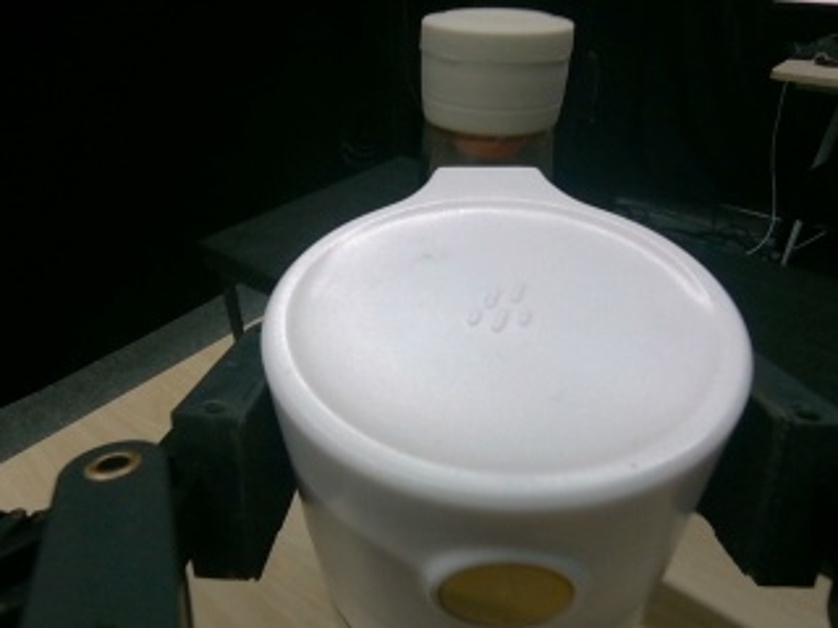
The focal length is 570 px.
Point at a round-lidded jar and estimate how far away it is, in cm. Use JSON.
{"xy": [506, 351], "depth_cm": 7.5}
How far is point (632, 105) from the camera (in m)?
2.260
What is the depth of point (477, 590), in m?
0.068
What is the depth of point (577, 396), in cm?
6.9
